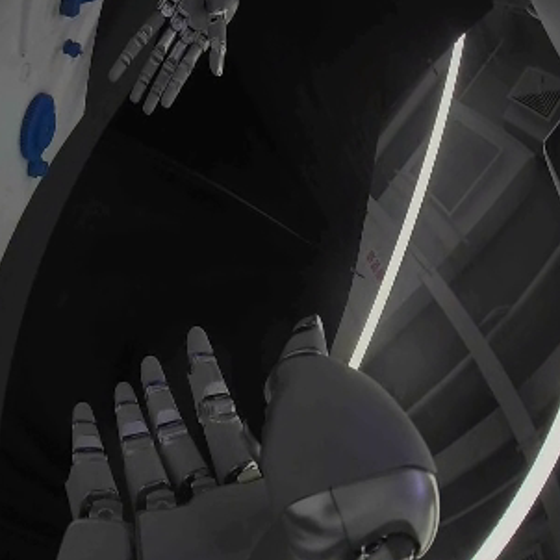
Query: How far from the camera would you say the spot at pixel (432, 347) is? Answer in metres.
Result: 2.08 m
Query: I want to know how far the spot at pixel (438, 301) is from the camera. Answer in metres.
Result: 2.17 m
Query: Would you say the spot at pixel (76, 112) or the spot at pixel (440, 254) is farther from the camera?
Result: The spot at pixel (440, 254)
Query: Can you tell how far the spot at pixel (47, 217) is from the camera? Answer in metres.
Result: 0.29 m
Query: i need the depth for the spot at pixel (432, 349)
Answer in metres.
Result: 2.07 m
